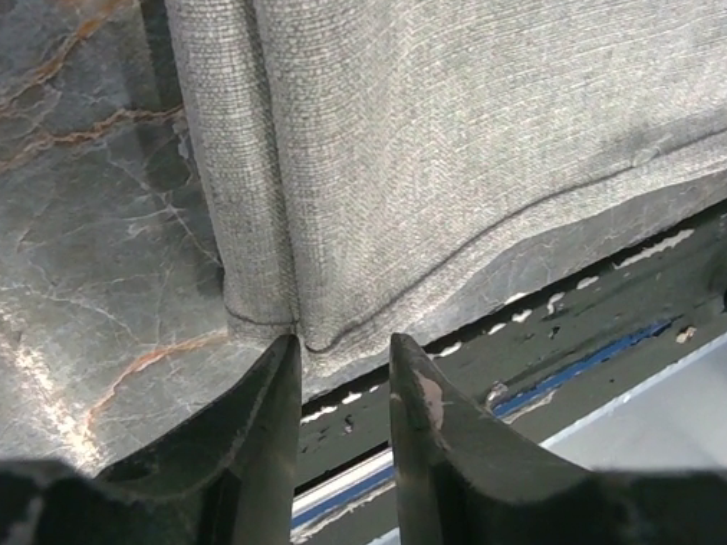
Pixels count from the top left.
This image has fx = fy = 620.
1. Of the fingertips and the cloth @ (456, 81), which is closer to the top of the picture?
the cloth @ (456, 81)
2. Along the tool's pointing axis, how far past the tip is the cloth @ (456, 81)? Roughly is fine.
~2 inches
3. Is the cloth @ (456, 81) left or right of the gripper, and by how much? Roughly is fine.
right by 1 inch
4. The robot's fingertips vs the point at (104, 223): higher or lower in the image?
lower
